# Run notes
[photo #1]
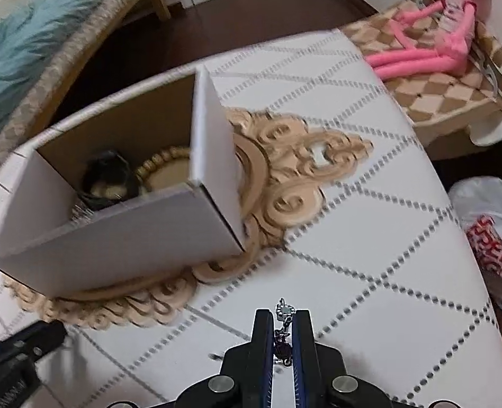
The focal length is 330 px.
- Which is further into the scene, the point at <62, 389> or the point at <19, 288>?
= point at <19, 288>
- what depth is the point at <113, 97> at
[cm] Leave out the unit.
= 40.2
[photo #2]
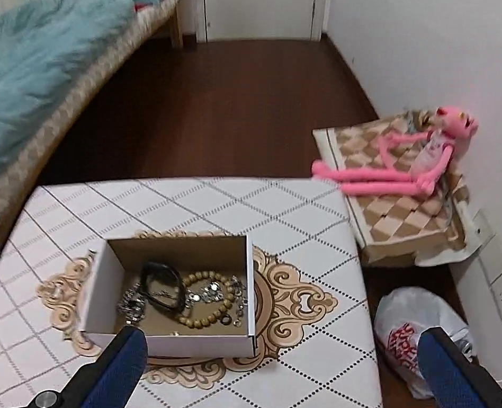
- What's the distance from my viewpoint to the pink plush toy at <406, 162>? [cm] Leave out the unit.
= 88.6
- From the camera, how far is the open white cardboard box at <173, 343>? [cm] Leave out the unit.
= 29.7
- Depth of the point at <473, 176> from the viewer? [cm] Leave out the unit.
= 68.8
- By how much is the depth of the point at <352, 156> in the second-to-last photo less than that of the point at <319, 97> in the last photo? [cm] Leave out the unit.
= 139.3
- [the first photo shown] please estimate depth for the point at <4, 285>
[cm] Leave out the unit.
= 26.5
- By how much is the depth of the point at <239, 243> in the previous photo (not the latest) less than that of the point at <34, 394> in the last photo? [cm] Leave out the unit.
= 9.4
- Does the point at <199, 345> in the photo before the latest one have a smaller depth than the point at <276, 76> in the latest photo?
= Yes
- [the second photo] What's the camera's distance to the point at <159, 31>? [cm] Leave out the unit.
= 217.9
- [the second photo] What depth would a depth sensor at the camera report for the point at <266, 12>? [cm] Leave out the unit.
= 212.6
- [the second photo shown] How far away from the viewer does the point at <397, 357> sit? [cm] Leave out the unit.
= 59.1
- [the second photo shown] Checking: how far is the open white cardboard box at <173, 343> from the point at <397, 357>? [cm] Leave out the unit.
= 52.3
